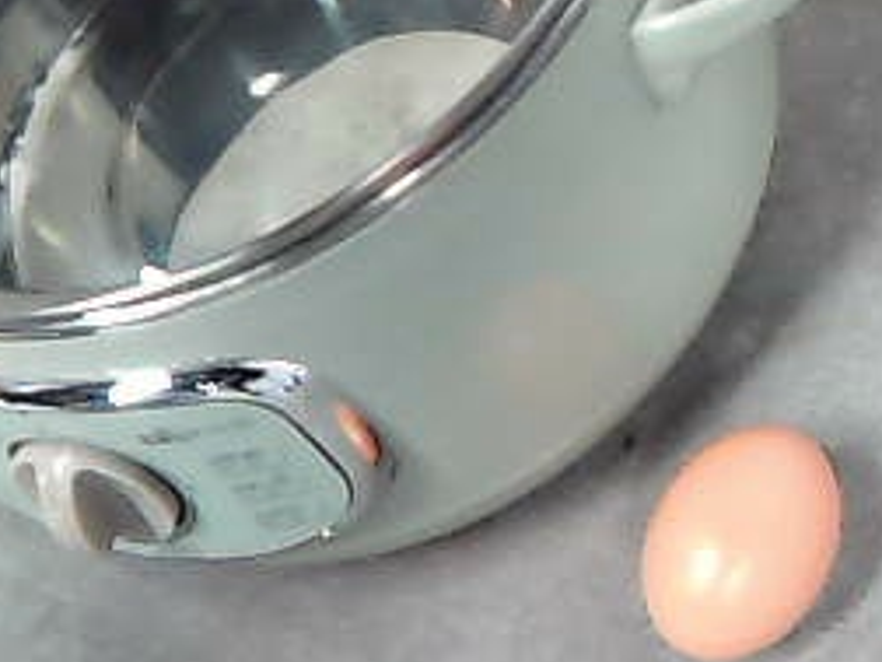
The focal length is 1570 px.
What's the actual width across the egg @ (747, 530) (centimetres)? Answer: 4.4
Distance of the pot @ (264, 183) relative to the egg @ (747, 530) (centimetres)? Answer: 19.0
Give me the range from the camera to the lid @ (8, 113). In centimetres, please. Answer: 44.6
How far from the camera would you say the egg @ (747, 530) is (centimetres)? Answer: 35.8
